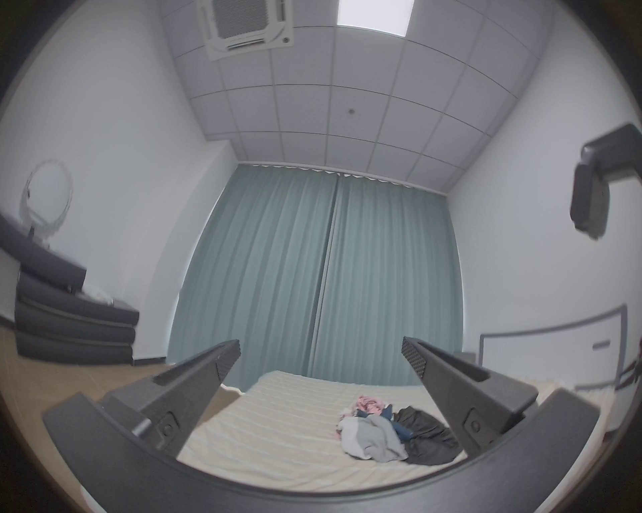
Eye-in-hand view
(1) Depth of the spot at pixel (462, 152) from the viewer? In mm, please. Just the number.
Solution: 1569
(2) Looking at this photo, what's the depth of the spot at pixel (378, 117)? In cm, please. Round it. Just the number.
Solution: 150
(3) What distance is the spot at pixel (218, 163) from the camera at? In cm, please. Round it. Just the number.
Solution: 193
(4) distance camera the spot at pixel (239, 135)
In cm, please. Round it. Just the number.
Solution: 191
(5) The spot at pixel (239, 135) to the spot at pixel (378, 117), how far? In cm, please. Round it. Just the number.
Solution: 177
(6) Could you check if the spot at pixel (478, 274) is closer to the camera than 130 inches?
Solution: yes
